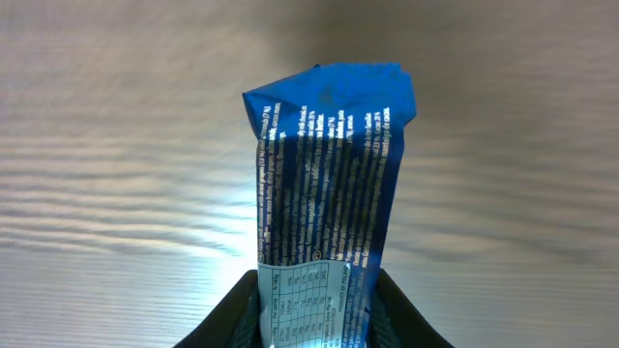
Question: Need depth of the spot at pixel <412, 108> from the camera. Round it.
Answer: Approx. 7 centimetres

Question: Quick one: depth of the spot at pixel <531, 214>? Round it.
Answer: Approx. 19 centimetres

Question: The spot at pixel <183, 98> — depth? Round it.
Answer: Approx. 19 centimetres

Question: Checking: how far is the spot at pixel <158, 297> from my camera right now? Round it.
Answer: Approx. 22 centimetres

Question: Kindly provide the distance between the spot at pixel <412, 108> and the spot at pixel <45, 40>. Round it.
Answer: Approx. 23 centimetres

